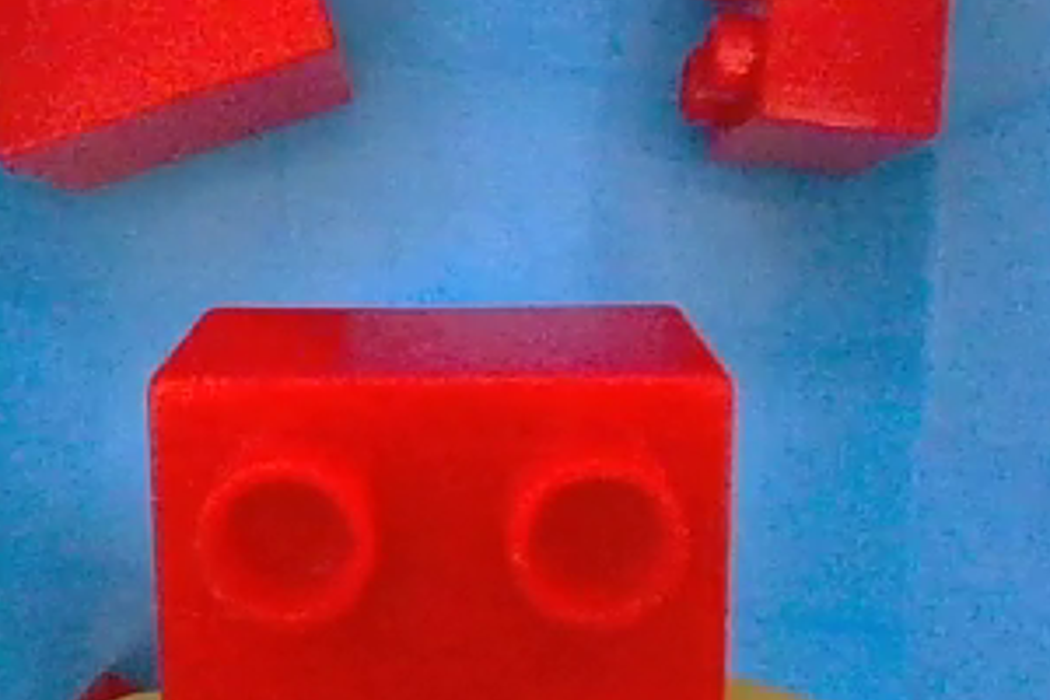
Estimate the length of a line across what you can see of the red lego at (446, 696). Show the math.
Real size ≈ 2.8 cm
Endpoints: (166, 696), (722, 696)
Apparent size = 722 - 166 = 556 px
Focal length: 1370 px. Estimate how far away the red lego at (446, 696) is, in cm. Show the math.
Depth = focal length · real size / apparent size = 1370 · 2.8 / 556 = 6.9 cm
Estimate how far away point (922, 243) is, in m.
0.172
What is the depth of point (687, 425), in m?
0.066
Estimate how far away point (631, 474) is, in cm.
6.4
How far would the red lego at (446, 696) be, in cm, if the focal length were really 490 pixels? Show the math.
Depth = focal length · real size / apparent size = 490 · 2.8 / 556 = 2.5 cm
